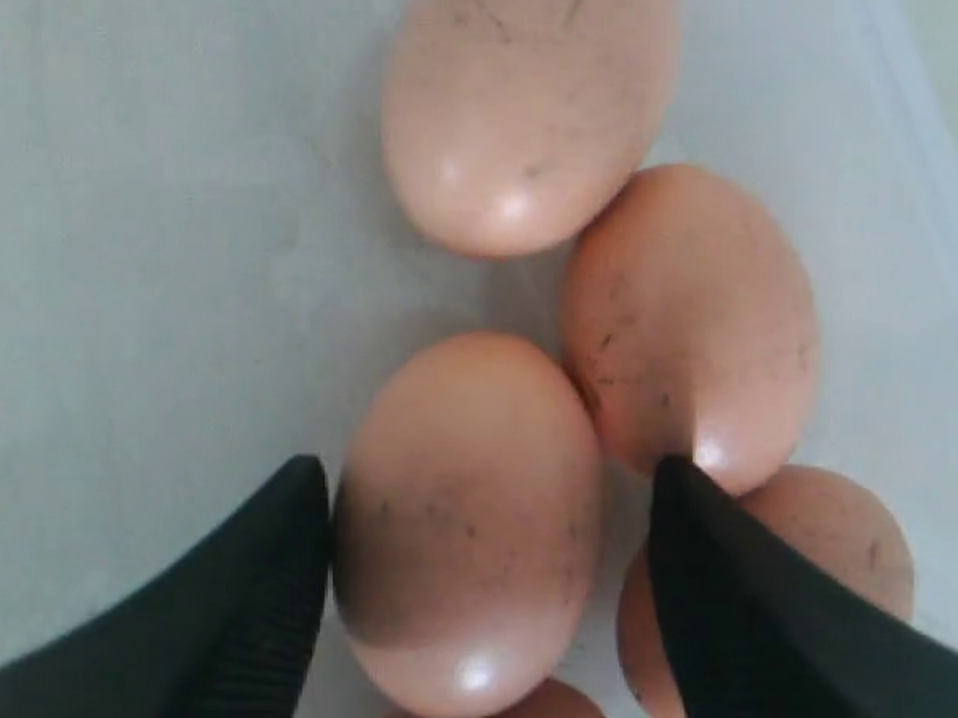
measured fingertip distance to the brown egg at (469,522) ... 19 millimeters.
